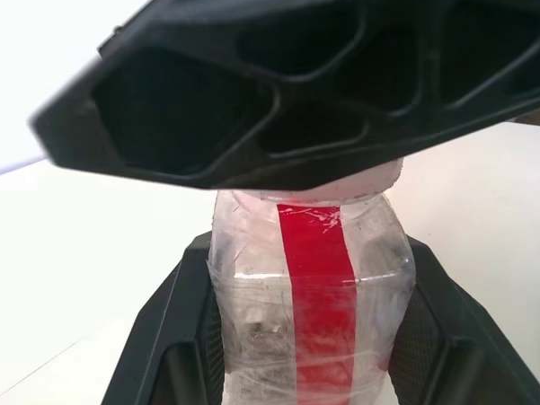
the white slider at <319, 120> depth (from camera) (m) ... Not in view
